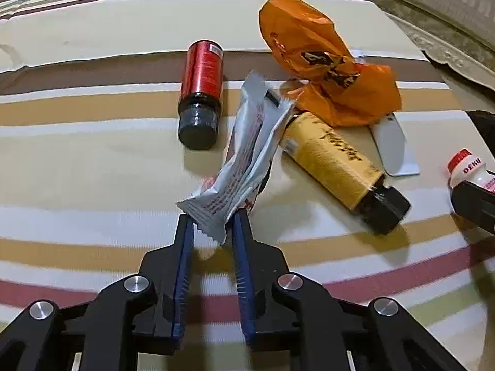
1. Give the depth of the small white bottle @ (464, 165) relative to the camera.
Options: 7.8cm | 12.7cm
12.7cm
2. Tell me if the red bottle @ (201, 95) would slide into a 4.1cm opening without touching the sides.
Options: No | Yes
Yes
